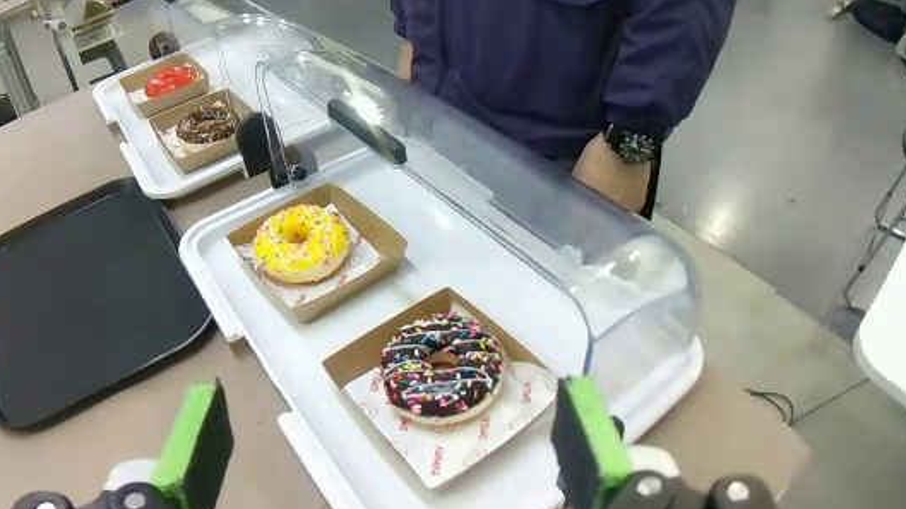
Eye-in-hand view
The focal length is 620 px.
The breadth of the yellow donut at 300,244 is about 9.4 cm.
